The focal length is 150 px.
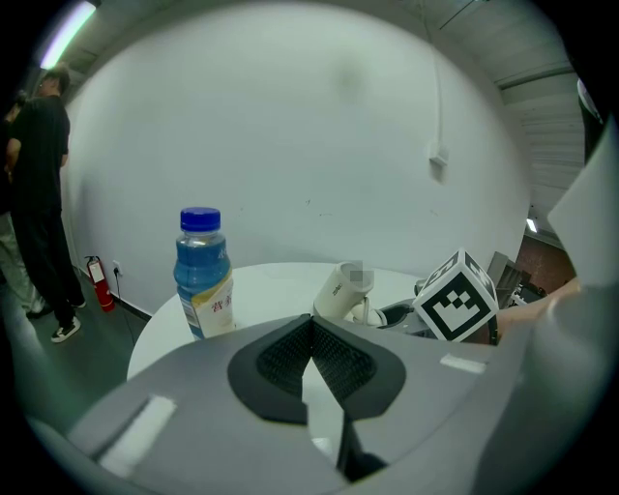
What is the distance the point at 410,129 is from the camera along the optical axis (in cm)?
46.0

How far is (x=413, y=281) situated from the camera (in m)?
0.563

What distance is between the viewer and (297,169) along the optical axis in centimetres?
49.1

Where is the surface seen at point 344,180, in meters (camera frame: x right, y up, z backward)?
(0.131, 0.245, -0.514)

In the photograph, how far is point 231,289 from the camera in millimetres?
167

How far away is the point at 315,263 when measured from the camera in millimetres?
545

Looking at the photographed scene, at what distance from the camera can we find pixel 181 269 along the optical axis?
4.79 inches

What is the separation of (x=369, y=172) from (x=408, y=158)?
8.28 inches

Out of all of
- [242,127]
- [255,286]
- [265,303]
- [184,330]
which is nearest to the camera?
[184,330]

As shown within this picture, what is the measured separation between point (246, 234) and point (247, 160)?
282 mm

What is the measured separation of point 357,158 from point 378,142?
0.120 meters

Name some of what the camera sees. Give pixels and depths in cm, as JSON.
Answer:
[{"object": "hair dryer", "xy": [340, 291], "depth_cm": 23.0}]

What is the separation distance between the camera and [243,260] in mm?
576

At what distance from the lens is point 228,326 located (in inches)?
6.59

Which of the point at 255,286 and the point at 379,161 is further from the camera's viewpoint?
the point at 379,161

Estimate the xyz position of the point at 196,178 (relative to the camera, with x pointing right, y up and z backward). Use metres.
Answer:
(-0.448, 0.266, -0.463)

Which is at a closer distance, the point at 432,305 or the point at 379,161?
the point at 432,305

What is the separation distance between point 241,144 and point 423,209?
2.679ft
